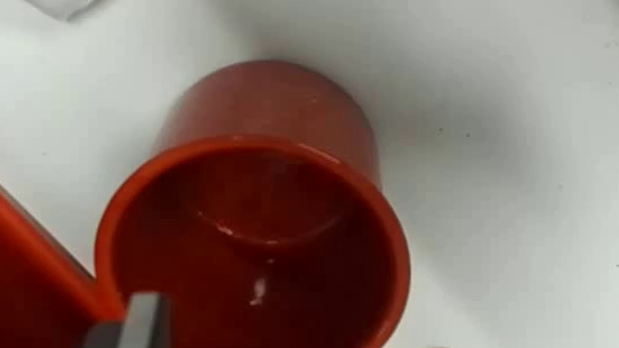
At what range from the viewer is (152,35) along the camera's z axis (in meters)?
0.30

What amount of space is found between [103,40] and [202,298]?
0.324 feet

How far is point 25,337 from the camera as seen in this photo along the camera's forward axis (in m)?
0.35

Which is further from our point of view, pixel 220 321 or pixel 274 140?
pixel 220 321

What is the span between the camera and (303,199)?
0.32 metres

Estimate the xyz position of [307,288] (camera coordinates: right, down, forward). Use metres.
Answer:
(-0.001, 0.043, 0.312)

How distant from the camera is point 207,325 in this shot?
0.29 m

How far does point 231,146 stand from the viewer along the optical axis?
0.742 ft

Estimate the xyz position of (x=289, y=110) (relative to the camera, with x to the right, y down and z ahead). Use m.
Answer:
(-0.006, -0.019, 0.254)

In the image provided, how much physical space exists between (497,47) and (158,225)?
13.1 centimetres

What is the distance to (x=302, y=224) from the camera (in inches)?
12.93

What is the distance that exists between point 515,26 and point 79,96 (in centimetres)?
15.6

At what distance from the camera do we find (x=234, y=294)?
30.9 centimetres

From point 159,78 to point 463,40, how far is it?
10.7cm

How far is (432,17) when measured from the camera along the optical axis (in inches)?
11.41

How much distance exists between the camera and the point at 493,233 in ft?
1.07

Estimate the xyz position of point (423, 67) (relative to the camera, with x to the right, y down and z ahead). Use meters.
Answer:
(0.039, -0.036, 0.298)

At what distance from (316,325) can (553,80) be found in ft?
0.38

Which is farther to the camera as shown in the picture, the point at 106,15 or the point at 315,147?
the point at 106,15

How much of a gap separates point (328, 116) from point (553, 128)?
0.09 metres

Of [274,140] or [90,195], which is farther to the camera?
[90,195]
